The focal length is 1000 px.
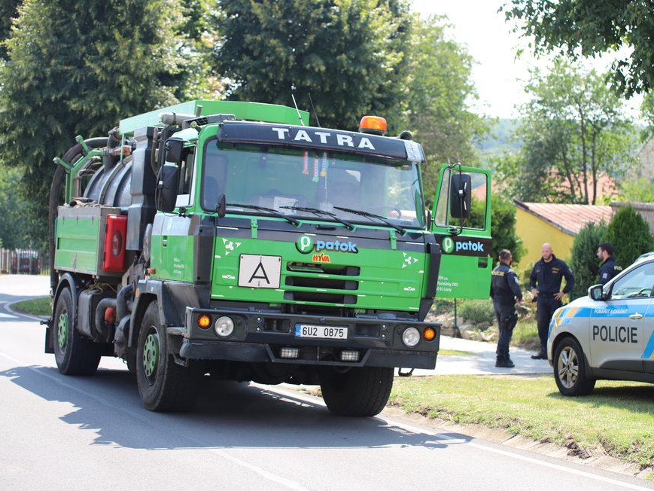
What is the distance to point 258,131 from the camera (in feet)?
32.1

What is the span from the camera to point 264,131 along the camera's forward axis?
9819 mm

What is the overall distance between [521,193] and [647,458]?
4885 cm

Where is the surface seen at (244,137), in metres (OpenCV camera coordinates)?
(-0.79, -1.04, 9.70)

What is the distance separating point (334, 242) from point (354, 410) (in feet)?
7.68

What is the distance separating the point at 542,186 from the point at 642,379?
4582 cm

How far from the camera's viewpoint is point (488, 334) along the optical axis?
21.1m

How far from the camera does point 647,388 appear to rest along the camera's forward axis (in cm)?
1265

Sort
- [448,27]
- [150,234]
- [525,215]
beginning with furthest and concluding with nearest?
[448,27], [525,215], [150,234]

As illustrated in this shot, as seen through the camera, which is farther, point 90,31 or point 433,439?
point 90,31

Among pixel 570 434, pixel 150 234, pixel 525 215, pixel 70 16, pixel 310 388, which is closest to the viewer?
pixel 570 434

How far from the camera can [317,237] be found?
9.43 meters

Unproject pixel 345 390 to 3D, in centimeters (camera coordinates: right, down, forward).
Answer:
(21, 159, 1105)

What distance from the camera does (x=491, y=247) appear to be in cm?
1318

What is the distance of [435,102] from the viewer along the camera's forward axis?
5822cm

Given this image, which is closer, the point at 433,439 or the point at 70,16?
the point at 433,439

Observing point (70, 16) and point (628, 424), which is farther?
point (70, 16)

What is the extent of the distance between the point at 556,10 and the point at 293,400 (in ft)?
27.5

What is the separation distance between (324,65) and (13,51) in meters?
8.74

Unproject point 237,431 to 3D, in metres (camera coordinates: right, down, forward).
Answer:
(-0.85, 1.76, 9.51)

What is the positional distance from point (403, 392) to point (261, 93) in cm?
1699

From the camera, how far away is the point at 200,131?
9.76 meters

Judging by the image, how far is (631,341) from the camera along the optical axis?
1114 centimetres
